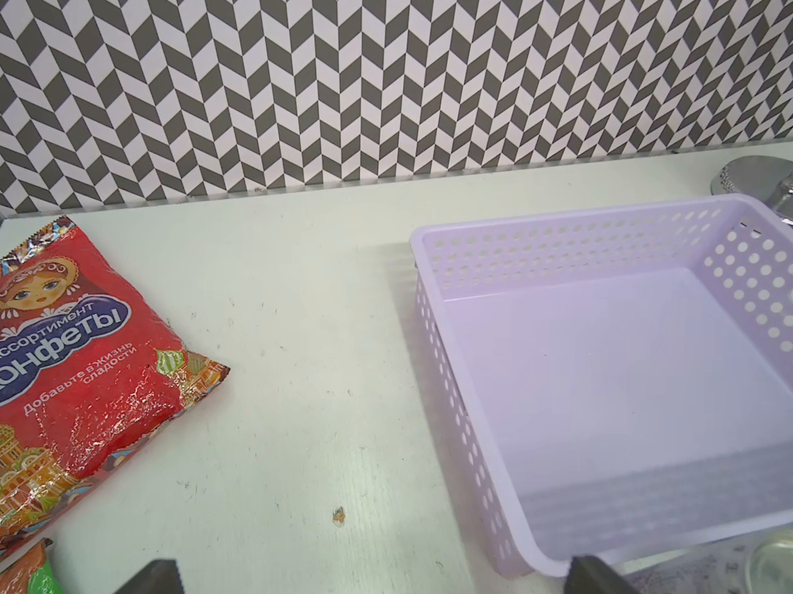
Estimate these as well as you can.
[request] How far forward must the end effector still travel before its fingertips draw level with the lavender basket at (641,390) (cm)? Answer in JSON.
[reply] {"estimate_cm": 23.6}
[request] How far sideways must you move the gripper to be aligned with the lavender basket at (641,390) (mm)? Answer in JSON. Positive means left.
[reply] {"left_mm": -250}
